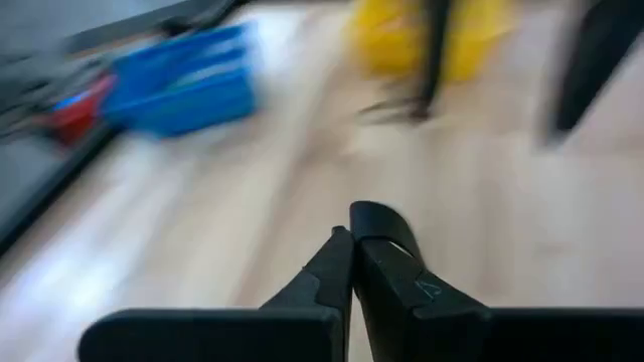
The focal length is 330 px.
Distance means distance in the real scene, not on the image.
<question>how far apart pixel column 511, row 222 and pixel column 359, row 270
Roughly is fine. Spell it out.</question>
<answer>twenty centimetres</answer>
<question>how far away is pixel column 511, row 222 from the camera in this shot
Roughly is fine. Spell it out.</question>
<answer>twenty-four centimetres</answer>
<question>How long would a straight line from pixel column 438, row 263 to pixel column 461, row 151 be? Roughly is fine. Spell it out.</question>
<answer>eleven centimetres</answer>
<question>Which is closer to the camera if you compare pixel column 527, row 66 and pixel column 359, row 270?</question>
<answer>pixel column 359, row 270</answer>
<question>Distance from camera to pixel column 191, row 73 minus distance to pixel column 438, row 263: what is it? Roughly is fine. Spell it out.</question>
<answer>eighteen centimetres</answer>
